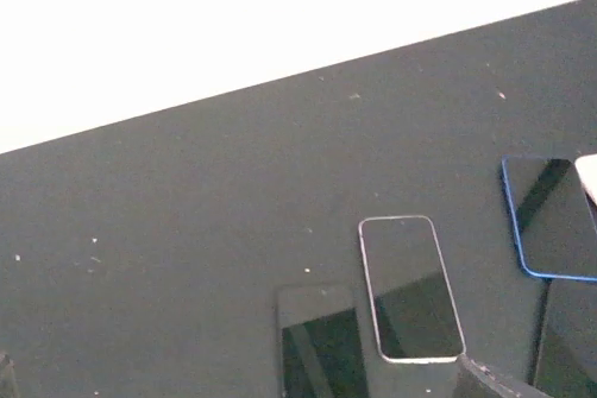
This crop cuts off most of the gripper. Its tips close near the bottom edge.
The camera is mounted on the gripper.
How far forward until the jaws are level with the phone at 416,324? Measure in meters.
0.259 meters from the fingertips.
how far left-right is the phone at 416,324 relative to the hand
Measure in meters.
0.159 meters right, roughly.
